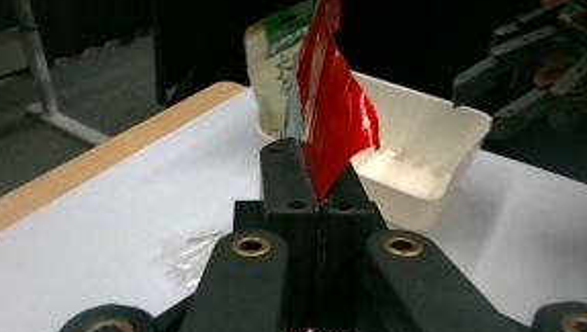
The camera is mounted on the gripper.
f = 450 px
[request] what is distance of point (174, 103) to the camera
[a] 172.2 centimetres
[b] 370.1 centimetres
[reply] a
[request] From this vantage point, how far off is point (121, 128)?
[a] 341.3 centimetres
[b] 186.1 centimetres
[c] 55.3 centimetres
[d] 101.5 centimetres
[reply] b
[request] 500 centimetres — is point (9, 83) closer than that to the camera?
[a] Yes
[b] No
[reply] a
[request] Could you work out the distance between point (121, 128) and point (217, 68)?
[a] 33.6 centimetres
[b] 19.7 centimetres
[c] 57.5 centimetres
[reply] c
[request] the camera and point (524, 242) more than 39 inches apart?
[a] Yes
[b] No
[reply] b
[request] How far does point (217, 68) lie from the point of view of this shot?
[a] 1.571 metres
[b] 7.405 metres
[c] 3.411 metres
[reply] a
